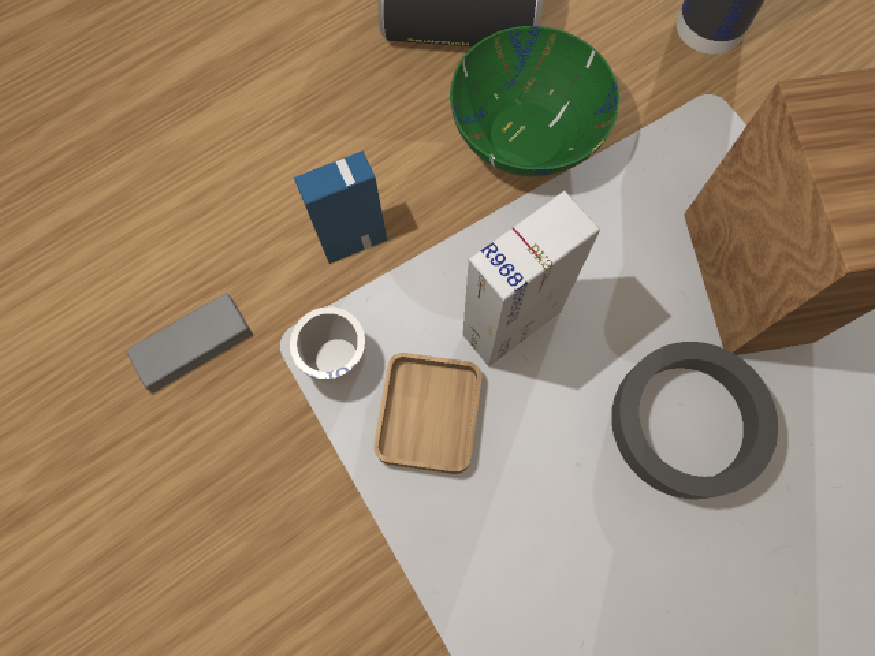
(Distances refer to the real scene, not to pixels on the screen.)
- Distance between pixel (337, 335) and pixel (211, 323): 8.7 cm
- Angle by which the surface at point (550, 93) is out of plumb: 45 deg
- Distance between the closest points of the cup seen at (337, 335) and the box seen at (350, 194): 5.0 cm
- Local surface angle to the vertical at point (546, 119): 89 deg
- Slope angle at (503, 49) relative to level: 67 deg
